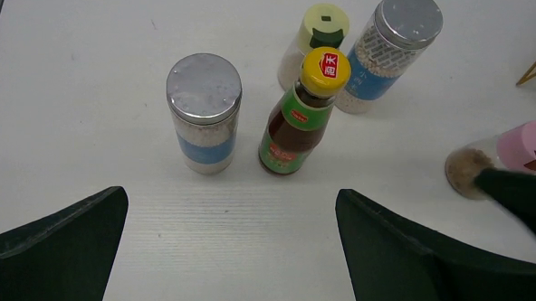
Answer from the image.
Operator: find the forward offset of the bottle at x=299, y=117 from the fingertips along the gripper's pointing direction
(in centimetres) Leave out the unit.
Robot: 11.1
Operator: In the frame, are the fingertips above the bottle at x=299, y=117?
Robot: no
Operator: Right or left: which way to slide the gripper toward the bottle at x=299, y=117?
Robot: right
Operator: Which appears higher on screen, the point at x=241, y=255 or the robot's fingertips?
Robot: the robot's fingertips
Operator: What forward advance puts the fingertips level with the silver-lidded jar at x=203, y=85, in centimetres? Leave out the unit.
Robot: 12.4
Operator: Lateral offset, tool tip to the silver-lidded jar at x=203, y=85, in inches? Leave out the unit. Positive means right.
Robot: -1.0
